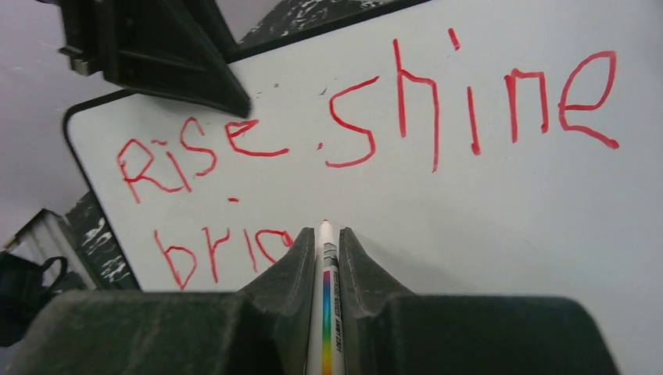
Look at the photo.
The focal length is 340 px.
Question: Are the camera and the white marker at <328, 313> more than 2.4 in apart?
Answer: Yep

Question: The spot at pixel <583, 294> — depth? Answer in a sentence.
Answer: The distance from the camera to the spot at pixel <583, 294> is 8.6 in.

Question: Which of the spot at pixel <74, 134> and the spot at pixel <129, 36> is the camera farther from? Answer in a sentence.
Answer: Comparing the spot at pixel <74, 134> with the spot at pixel <129, 36>, the object at greater depth is the spot at pixel <74, 134>.

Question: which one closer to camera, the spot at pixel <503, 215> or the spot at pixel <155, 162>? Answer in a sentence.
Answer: Between the spot at pixel <503, 215> and the spot at pixel <155, 162>, the lens is nearest to the spot at pixel <503, 215>.

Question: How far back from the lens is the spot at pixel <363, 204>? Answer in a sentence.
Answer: The picture puts the spot at pixel <363, 204> at a depth of 9.3 in.

